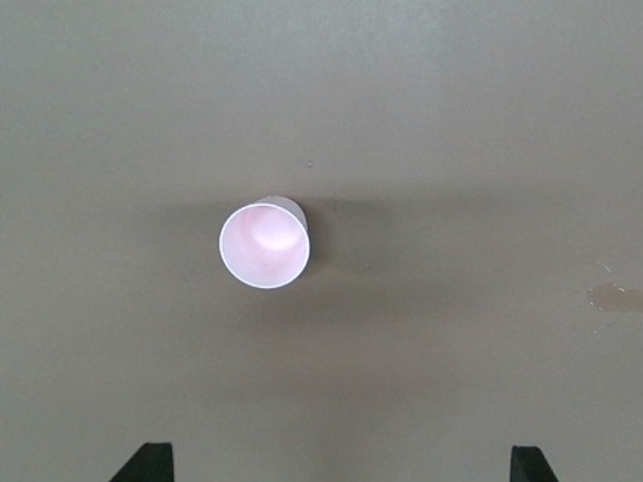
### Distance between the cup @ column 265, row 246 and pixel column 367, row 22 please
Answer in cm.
23.3

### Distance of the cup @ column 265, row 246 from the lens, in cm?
57.5

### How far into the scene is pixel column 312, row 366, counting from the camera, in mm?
617

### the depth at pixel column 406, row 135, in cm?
54.1

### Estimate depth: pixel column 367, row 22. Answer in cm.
51.4

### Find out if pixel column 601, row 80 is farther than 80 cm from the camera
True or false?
false

